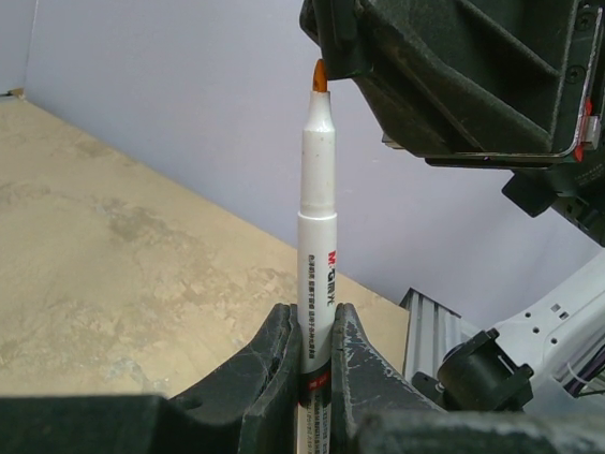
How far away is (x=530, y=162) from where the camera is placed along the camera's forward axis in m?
0.147

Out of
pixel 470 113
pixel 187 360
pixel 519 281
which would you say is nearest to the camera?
pixel 470 113

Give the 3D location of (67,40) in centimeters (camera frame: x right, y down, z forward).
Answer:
(-36.6, -29.1, 75.6)

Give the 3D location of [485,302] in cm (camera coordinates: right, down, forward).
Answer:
(30.2, 12.4, 73.6)

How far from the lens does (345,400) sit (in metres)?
0.073

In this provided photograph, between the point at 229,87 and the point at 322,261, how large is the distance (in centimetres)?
64.5

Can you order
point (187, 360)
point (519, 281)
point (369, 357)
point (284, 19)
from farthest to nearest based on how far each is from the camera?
point (519, 281) > point (284, 19) > point (187, 360) > point (369, 357)

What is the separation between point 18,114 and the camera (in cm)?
72.7

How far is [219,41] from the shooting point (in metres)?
0.687

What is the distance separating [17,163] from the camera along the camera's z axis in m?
0.629

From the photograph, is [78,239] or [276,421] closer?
[276,421]

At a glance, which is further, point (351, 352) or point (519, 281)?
point (519, 281)

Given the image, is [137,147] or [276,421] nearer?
[276,421]

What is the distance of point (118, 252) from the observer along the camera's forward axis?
1.860 ft

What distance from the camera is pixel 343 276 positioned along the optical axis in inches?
29.02

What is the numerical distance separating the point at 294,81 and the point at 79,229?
34.9cm

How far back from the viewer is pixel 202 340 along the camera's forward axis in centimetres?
50.5

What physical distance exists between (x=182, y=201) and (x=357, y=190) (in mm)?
267

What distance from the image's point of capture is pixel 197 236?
66.1cm

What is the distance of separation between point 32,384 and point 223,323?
7.71 inches

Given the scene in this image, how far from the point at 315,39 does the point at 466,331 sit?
0.723 meters

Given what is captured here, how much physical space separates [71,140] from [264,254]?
340 mm

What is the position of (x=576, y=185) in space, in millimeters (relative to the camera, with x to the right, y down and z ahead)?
(141, -22, 225)
